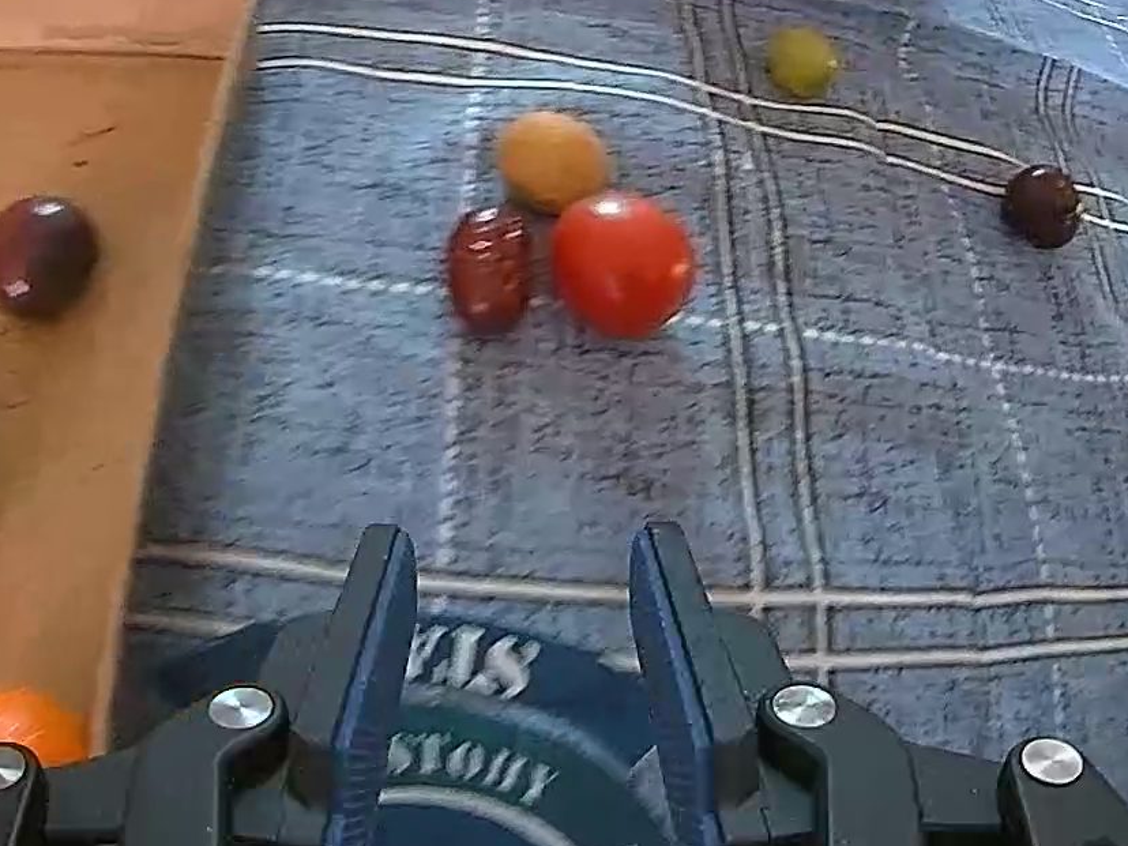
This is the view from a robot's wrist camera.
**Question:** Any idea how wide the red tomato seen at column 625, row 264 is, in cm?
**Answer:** 3 centimetres

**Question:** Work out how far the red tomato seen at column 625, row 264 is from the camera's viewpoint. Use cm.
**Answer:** 19 centimetres

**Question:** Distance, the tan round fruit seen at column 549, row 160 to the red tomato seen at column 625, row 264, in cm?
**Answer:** 4 centimetres

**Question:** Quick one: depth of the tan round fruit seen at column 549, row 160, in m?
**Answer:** 0.20 metres

